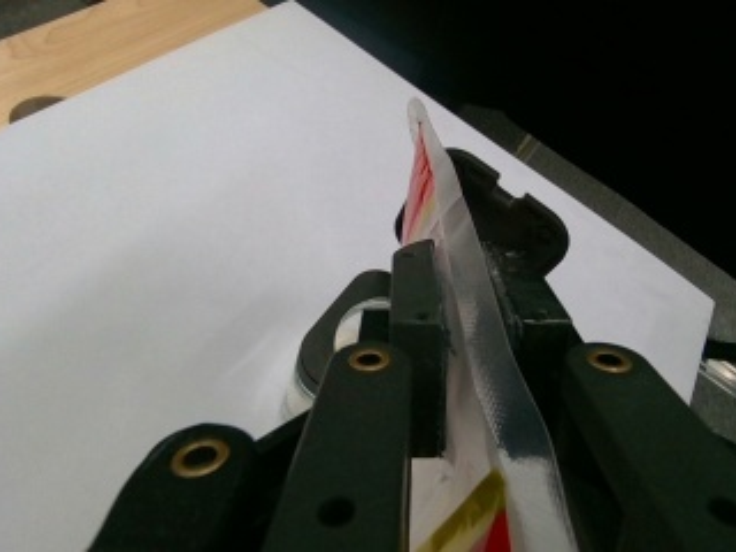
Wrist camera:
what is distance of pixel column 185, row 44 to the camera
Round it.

45 cm or so.

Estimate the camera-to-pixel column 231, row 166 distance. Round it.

That's 38 cm.

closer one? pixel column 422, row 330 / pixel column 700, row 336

Closer: pixel column 422, row 330

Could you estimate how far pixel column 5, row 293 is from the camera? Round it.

Roughly 29 cm from the viewpoint.

